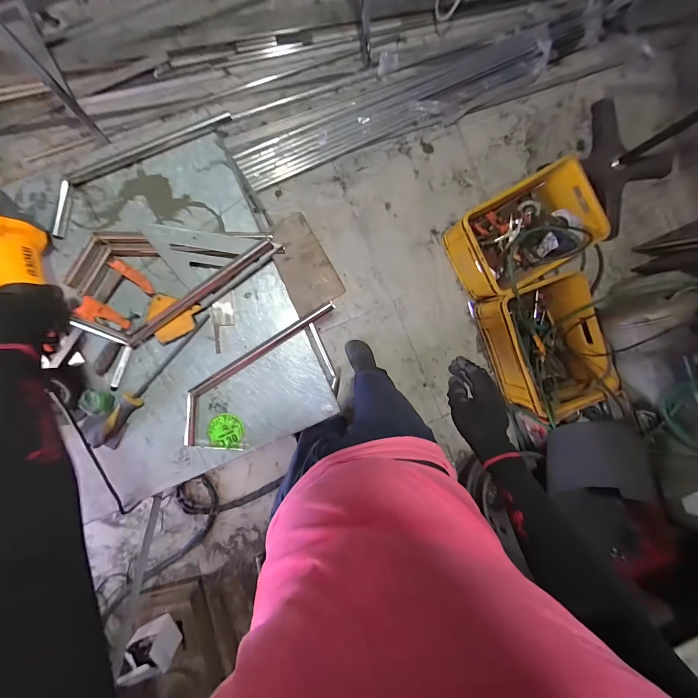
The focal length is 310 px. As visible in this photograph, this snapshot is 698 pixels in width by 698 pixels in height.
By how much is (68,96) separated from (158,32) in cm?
55.6

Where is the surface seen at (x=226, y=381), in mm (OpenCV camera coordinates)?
(-226, 60, 572)

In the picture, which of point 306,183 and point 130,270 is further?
point 306,183

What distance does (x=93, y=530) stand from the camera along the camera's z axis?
1408mm

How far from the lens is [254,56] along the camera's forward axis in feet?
4.647

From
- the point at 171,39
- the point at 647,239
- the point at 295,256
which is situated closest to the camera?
the point at 295,256

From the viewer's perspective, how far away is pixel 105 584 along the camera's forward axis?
145.2 cm

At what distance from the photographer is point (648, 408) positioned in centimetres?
124.0

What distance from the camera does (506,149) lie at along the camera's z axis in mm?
1520

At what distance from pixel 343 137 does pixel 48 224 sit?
48.58 inches

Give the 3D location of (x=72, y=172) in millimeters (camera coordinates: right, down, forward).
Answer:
(-470, -299, 526)

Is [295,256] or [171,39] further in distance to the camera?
[171,39]

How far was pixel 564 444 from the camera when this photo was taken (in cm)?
145.6

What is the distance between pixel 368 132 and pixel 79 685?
172.7 cm

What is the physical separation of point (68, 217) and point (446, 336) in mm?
1395

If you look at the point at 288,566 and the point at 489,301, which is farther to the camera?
the point at 489,301

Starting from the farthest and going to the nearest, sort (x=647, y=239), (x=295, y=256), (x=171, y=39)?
(x=647, y=239) > (x=171, y=39) > (x=295, y=256)

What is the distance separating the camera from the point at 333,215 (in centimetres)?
146.7

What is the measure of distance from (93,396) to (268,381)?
295mm

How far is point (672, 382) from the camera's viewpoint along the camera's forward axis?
1129 mm

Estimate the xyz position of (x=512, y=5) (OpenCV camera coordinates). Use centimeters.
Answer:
(77.6, -163.0, 147.1)

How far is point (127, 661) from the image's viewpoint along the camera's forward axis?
122.8 cm

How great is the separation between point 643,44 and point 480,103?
3.147ft
